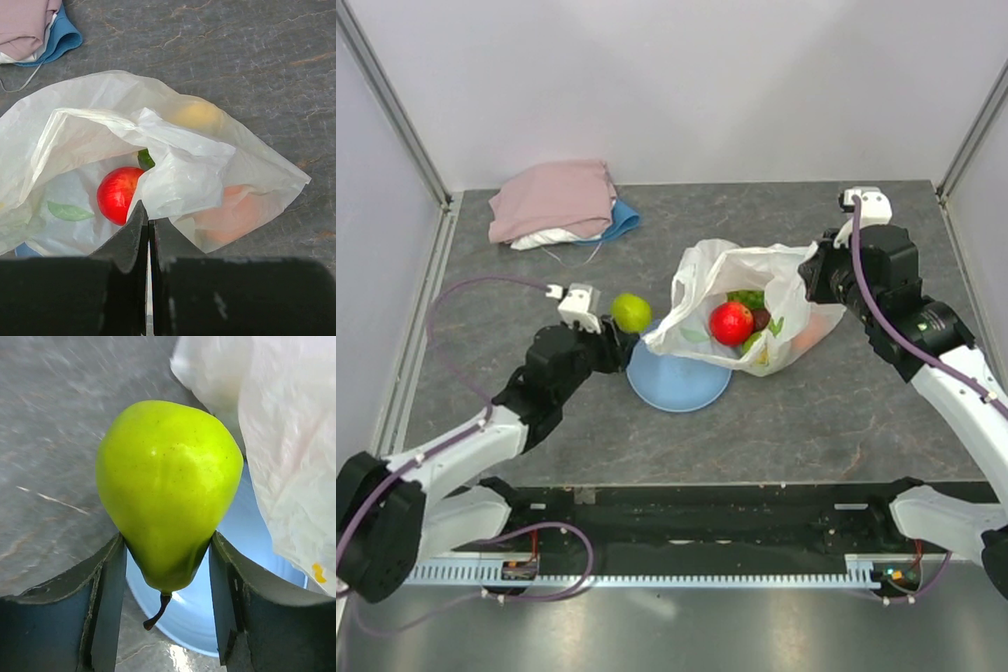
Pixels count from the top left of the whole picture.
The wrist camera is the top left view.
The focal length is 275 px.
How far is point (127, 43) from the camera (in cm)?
52.4
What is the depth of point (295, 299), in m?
0.032
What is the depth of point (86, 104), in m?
0.301
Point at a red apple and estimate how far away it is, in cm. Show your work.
Pixel: (116, 195)
Opposite edges: (107, 218), (125, 166)
Apparent size = √((125 - 107)² + (218 - 166)²) = 55 px
True size ≈ 7.1 cm
Distance from the camera = focal length × true size / apparent size = 275 × 7.1 / 55 = 35.5 cm
